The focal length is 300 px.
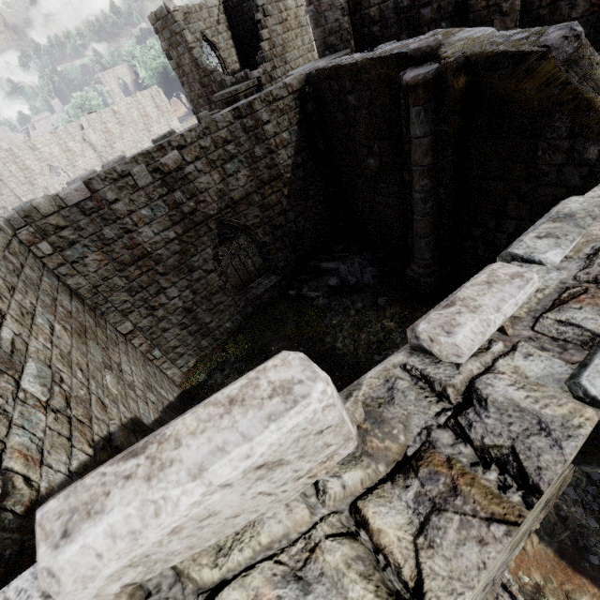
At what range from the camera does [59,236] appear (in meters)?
7.66

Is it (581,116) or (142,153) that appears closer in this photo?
(581,116)

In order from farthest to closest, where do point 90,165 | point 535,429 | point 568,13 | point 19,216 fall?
1. point 90,165
2. point 568,13
3. point 19,216
4. point 535,429

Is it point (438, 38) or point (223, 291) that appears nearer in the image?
point (438, 38)

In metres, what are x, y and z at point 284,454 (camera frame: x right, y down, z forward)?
(-0.04, 0.43, 0.84)

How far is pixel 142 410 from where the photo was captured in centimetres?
693

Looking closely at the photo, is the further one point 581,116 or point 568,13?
point 568,13

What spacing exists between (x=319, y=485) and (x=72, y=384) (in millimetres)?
5309

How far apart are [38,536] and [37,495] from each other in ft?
10.4

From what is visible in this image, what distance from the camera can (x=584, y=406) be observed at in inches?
38.3

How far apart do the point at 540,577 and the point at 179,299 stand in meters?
10.6

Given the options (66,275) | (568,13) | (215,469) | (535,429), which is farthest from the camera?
(568,13)

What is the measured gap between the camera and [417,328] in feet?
4.42

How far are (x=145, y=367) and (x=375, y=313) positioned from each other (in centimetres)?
744

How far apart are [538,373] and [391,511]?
0.73m

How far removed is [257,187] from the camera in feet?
32.7

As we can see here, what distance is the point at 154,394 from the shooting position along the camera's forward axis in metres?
8.26

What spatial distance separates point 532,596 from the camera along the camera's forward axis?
4.91 m

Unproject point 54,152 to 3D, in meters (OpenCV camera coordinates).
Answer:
(-28.83, -17.36, 35.28)

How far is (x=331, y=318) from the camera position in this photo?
34.7 ft

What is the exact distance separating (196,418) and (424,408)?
84 centimetres

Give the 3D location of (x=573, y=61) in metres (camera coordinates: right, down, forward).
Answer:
(4.54, -3.97, 4.99)

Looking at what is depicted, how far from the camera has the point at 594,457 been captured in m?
1.08
